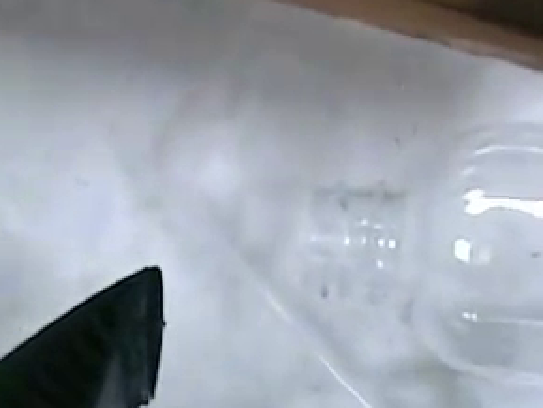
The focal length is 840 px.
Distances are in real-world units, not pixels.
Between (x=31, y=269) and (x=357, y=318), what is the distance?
2.53 inches

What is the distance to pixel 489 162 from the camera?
0.16 m

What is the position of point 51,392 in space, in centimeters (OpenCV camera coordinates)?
(-2.9, 2.5, 11.0)

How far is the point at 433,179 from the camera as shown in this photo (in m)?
0.16

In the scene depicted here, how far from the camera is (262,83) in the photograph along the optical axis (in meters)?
0.15

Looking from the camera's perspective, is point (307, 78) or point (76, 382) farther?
point (307, 78)

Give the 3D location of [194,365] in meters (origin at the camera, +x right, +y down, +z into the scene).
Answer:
(-0.015, 0.032, 0.168)

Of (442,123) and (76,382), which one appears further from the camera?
(442,123)

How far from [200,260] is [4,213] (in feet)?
0.13

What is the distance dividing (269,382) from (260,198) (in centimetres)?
3.8

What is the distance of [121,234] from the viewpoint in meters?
0.16

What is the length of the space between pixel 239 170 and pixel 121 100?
26mm

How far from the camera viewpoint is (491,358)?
6.57 inches

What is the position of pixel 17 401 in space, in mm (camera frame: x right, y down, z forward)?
(-33, 25, 107)

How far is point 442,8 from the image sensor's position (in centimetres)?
14.7

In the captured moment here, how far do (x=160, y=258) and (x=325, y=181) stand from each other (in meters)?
0.04

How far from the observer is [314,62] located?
15.4cm

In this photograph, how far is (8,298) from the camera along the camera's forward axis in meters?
0.16

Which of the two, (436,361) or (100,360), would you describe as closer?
(100,360)

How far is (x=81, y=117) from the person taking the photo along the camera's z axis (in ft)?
0.51
